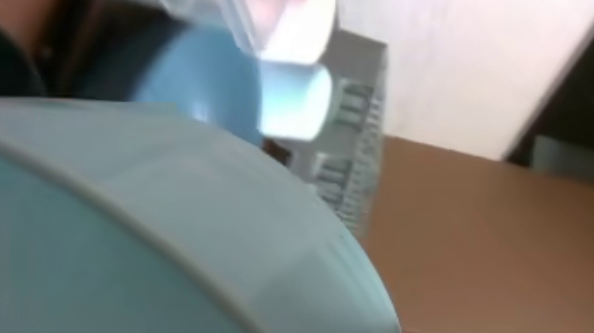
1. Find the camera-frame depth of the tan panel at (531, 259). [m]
about 1.108 metres
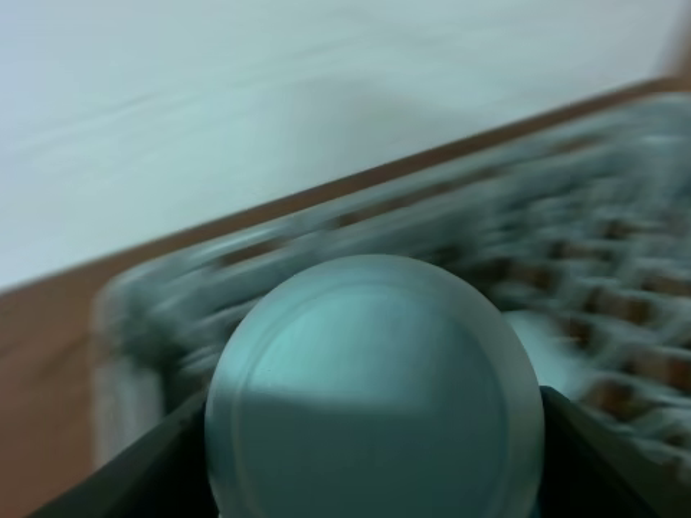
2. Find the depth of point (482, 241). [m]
about 0.411 metres
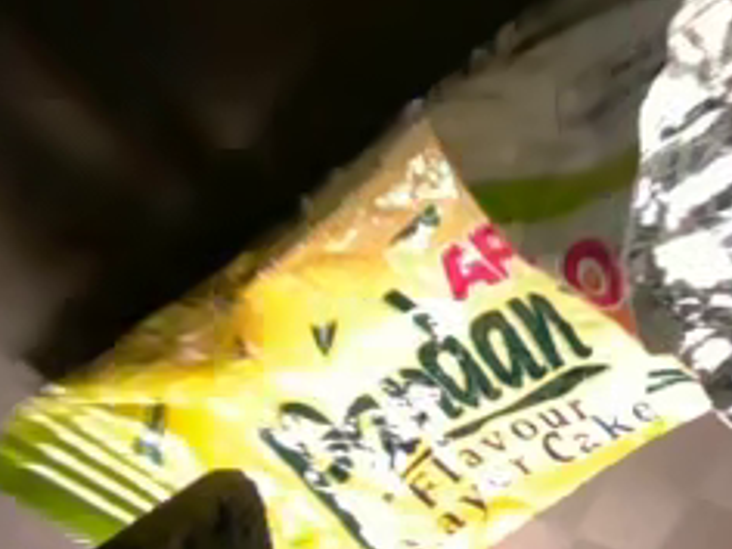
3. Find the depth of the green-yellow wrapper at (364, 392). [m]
about 0.111 metres
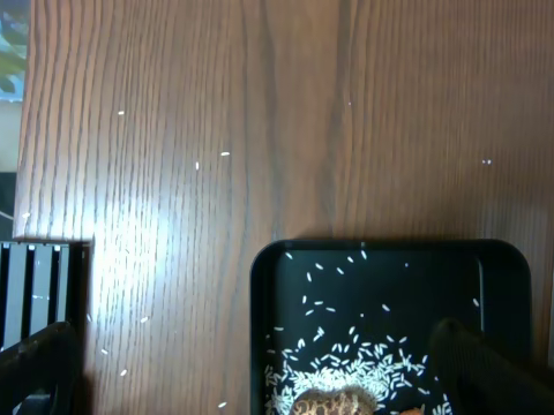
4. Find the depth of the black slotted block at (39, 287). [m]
about 0.271 metres
